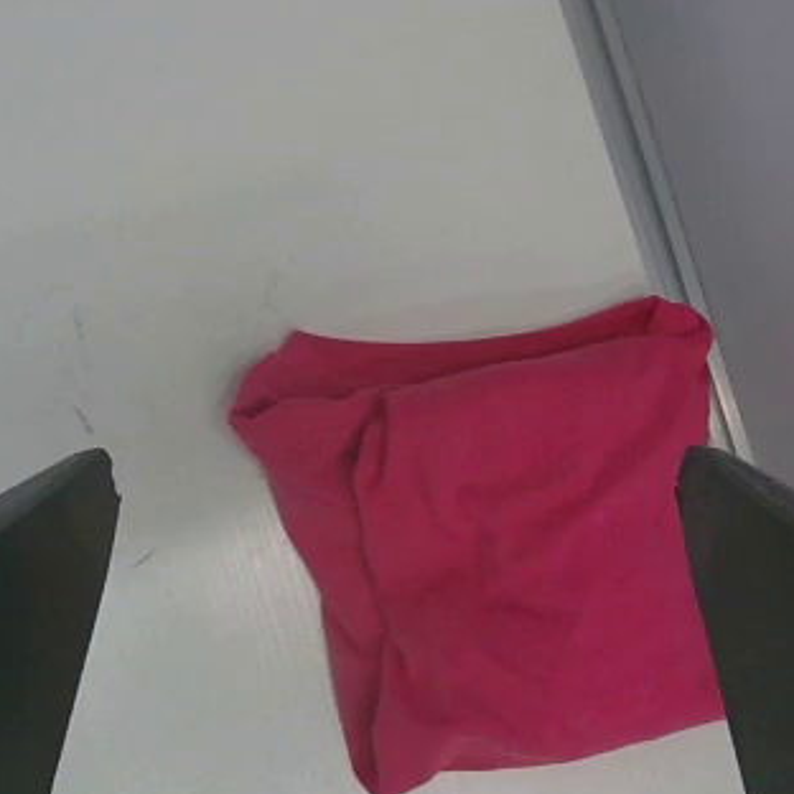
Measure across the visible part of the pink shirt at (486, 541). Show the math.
Physical span ≈ 19.8 cm
Edge pixels: (467, 340), (509, 766)
Apparent span = √((509 - 467)² + (766 - 340)²) = 428 px
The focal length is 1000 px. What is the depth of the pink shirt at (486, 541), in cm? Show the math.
Distance from the camera = focal length · physical span / apparent span = 1000 · 19.8 / 428 = 46.3 cm
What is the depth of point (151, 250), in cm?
46.4
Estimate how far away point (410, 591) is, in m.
0.453
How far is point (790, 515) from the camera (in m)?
0.113
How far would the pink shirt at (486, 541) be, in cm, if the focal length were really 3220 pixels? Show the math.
Distance from the camera = focal length · physical span / apparent span = 3220 · 19.8 / 428 = 149.0 cm
